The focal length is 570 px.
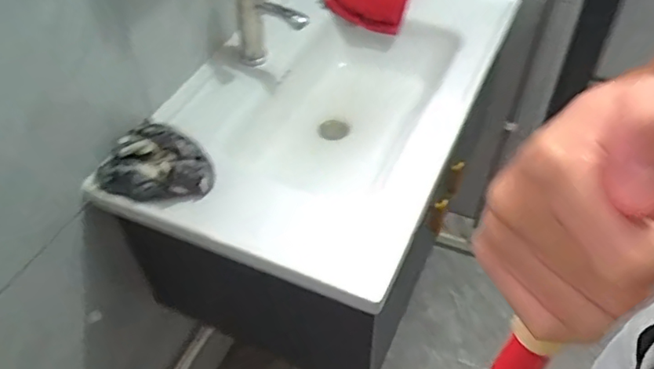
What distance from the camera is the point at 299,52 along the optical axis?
1.083 m

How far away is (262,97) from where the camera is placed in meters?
1.036

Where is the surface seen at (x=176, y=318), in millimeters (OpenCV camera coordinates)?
(-308, 273, 1155)

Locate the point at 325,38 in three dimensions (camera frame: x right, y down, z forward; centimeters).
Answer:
(-0.2, -29.1, 112.5)

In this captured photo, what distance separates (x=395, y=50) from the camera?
1.176 meters

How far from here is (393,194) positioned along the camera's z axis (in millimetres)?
1094

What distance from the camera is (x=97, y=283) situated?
0.997 meters

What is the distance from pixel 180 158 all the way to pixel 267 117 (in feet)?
0.854

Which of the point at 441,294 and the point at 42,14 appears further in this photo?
the point at 441,294

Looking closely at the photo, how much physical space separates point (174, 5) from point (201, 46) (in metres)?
0.130

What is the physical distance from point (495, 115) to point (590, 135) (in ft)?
3.868

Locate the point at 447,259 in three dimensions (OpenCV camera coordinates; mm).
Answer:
(375, 234, 1766)

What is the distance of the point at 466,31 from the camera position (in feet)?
3.949

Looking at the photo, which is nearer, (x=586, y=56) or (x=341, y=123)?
(x=341, y=123)

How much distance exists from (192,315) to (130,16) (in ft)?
1.975

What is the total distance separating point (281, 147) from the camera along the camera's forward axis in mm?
1035

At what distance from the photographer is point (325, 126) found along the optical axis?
1.098 metres

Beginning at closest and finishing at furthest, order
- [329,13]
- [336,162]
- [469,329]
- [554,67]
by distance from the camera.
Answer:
[336,162]
[329,13]
[554,67]
[469,329]

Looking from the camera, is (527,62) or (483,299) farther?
(483,299)

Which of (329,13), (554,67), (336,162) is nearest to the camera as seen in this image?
(336,162)

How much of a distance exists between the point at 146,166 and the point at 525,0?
0.874 meters

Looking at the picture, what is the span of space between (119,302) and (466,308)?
0.927 metres

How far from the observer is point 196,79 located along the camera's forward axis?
0.979m
